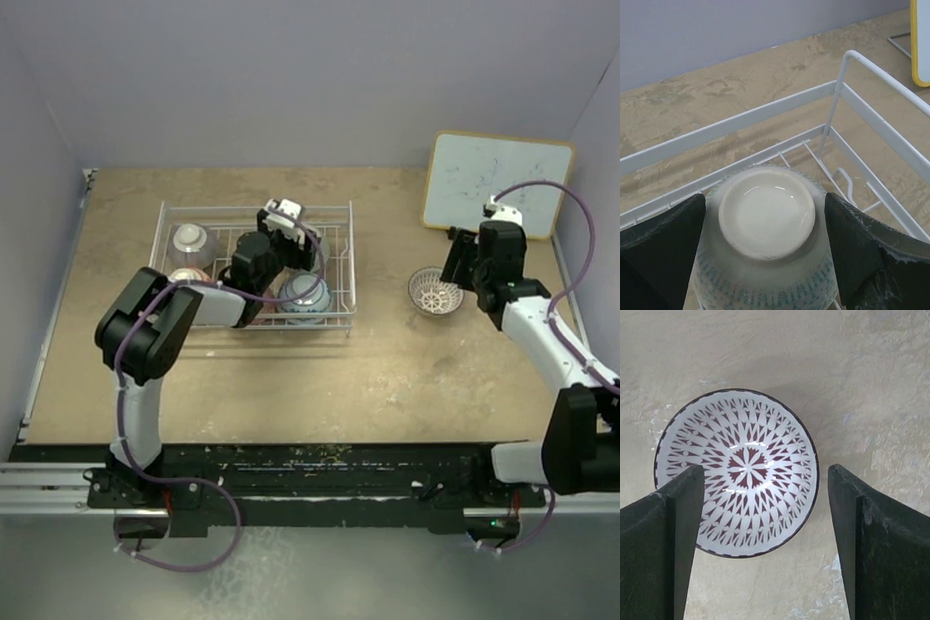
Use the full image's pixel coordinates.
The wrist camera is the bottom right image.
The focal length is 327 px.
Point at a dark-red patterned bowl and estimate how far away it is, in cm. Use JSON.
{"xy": [735, 473], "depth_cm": 26.7}
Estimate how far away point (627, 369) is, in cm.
29.5
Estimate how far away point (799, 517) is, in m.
0.218
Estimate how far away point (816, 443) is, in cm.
27.1
